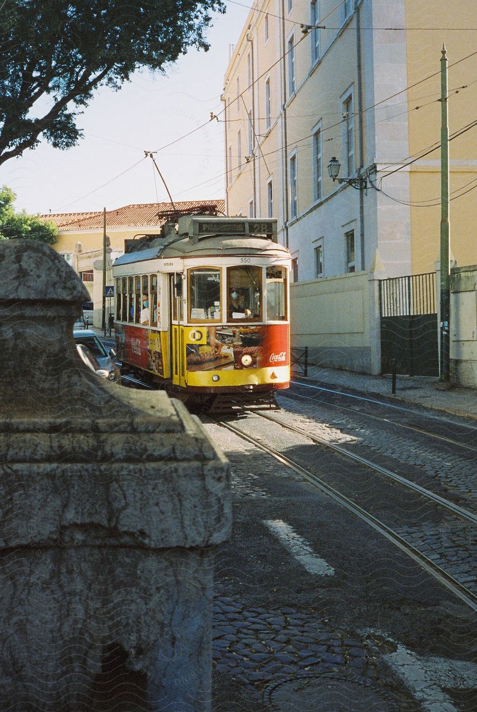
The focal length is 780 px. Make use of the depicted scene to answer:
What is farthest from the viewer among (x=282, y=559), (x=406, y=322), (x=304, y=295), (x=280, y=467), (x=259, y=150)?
(x=259, y=150)

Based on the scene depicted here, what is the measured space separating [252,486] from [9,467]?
20.1 feet

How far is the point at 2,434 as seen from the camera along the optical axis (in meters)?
1.66

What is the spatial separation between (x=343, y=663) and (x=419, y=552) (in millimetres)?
1995

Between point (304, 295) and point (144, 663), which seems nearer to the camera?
point (144, 663)

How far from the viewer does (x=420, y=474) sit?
325 inches

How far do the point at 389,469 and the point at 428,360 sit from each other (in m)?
11.4

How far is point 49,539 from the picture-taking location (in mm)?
1625

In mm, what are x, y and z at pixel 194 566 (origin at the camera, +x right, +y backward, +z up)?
(-94, -1676, -447)

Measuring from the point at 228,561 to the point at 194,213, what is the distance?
34.4 feet

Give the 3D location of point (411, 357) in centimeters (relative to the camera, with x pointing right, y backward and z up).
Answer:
(444, -2015, -3)

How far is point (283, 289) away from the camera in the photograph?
522 inches

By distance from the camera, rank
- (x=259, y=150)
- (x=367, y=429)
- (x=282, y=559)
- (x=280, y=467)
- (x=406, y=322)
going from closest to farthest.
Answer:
(x=282, y=559) → (x=280, y=467) → (x=367, y=429) → (x=406, y=322) → (x=259, y=150)

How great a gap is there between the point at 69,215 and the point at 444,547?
6609 centimetres

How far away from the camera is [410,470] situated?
332 inches

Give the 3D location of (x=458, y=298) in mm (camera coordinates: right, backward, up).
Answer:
(4889, -17535, 1286)

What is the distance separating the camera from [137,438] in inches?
66.2

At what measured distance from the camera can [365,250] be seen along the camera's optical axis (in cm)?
2326

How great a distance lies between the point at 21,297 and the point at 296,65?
108 ft

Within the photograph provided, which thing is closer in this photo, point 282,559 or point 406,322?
point 282,559

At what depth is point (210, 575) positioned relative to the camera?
66.4 inches

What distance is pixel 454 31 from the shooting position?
72.6ft

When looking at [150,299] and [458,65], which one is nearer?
[150,299]
